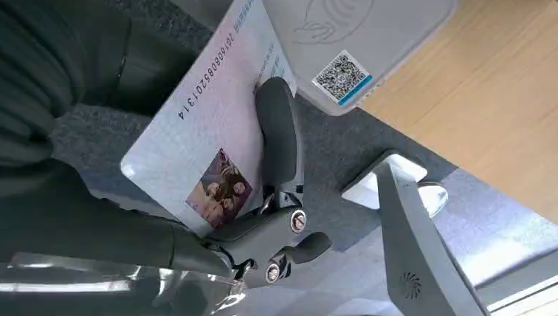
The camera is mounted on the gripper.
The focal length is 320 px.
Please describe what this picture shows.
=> A dark robotic gripper holds a pale card bearing printed digits and a small picture, near a light grey object with a QR code, a wooden surface and a grey device.
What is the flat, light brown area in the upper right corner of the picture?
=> It is a surface with a wood-like finish.
How far would I have to move to get from the point at 353,25 to point 539,278 in a straight line (cm)? Digits only.
=> 339.0
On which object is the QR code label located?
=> On the light grey, rounded-corner object.
Is point 403,82 nearer to the camera than the point at 353,25, or the other way round?
=> point at 353,25
